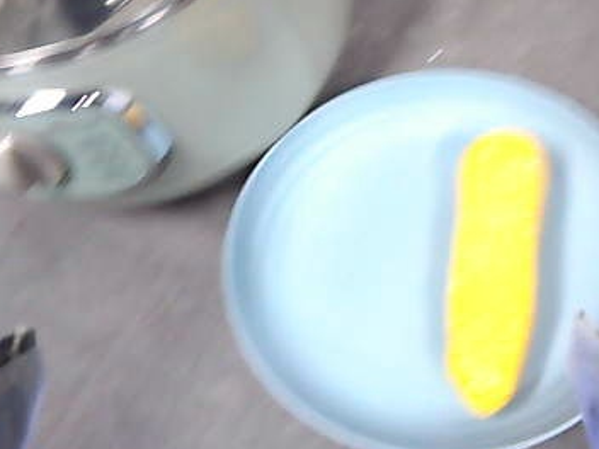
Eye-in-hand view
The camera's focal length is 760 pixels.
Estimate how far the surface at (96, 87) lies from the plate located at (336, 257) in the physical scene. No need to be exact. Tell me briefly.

14 cm

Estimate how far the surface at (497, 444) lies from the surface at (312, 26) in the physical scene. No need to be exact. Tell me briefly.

21 cm

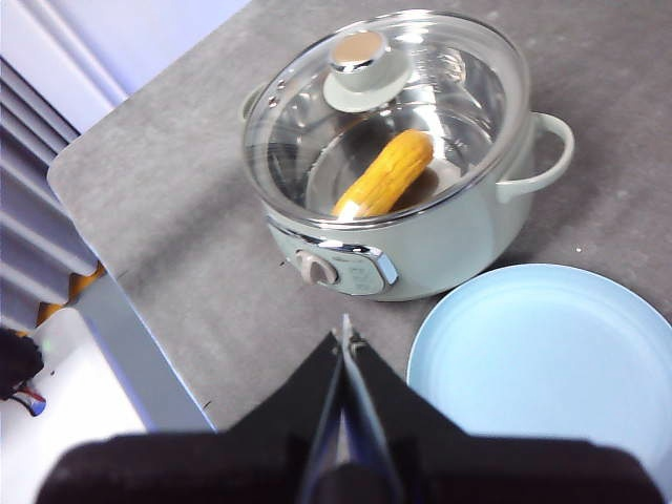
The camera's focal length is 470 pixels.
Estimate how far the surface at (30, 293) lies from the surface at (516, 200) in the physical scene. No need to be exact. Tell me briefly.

159 cm

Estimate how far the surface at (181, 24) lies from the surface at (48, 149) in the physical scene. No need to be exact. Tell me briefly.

51 cm

